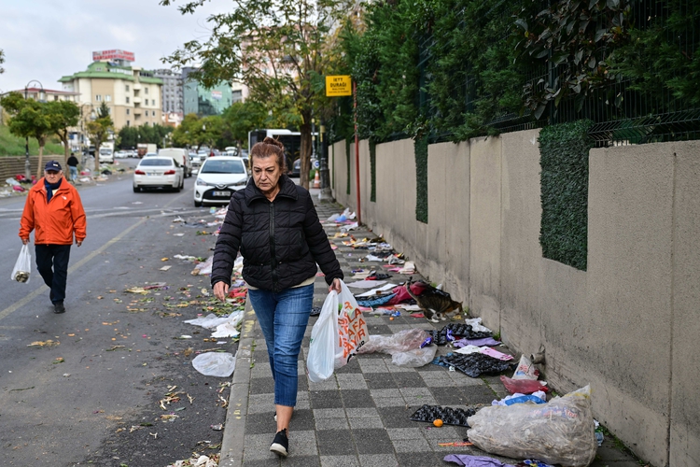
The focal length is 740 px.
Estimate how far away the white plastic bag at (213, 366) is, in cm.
647.3
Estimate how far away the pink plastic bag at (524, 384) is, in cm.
522.3
